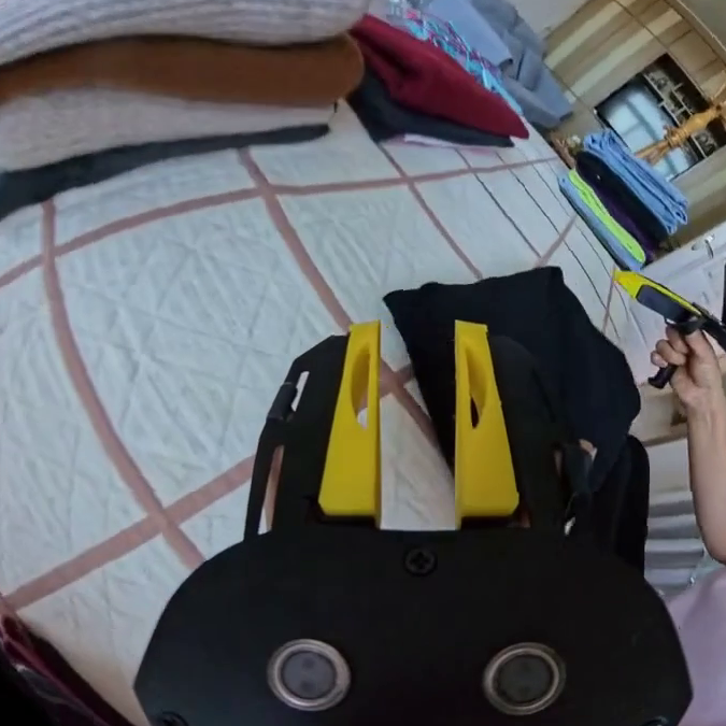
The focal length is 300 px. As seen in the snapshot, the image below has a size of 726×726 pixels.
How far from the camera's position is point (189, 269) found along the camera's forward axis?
0.223m

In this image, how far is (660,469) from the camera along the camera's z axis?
1.231 metres

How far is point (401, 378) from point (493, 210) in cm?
39.7

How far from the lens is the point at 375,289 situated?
0.977 feet

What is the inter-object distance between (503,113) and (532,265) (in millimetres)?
316

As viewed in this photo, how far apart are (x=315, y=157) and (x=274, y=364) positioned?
0.859 ft

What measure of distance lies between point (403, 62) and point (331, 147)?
0.186 metres

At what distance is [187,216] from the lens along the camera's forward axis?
0.754 feet

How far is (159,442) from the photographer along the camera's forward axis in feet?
0.606

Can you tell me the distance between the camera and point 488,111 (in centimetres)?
38.8

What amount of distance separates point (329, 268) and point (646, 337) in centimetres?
319.6

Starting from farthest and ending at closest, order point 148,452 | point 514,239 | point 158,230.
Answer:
point 514,239 > point 158,230 > point 148,452

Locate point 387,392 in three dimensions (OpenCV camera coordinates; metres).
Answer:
(0.022, 0.026, 0.268)

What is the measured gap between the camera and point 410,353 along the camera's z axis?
11.43 inches

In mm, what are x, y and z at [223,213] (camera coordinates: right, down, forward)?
(-135, -134, 246)

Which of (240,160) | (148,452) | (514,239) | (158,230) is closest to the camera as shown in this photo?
(148,452)

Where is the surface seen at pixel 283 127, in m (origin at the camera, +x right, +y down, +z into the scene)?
(-0.100, -0.260, 0.271)

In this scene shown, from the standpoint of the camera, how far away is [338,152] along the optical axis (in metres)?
0.336

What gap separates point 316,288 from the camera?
26.9cm

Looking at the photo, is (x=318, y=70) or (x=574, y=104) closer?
(x=318, y=70)

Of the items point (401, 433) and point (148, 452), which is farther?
point (401, 433)

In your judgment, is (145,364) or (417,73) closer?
(145,364)

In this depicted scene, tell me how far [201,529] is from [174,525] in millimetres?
19
